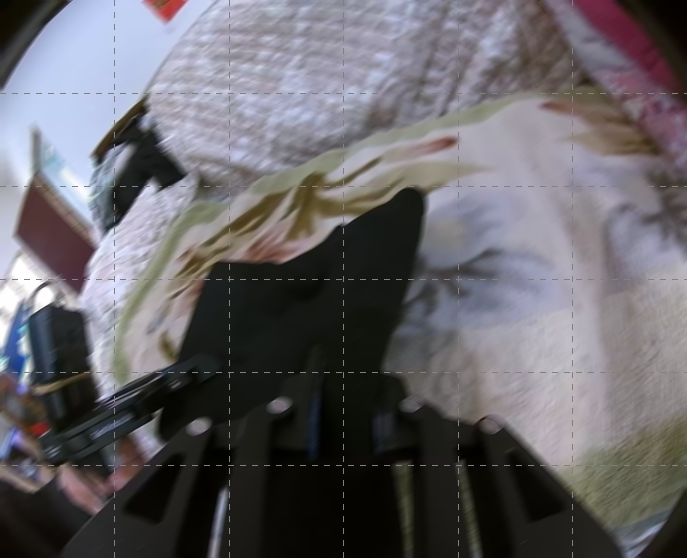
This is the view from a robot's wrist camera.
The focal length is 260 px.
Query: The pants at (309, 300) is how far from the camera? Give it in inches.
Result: 6.6
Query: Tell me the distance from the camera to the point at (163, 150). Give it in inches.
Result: 20.1
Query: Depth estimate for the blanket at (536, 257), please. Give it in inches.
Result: 5.4
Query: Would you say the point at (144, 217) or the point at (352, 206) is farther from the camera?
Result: point at (144, 217)
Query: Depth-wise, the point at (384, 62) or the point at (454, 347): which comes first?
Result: point at (454, 347)
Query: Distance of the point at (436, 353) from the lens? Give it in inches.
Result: 5.6
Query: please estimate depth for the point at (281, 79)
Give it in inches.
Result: 14.8
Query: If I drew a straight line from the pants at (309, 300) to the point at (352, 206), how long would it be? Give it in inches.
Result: 6.3
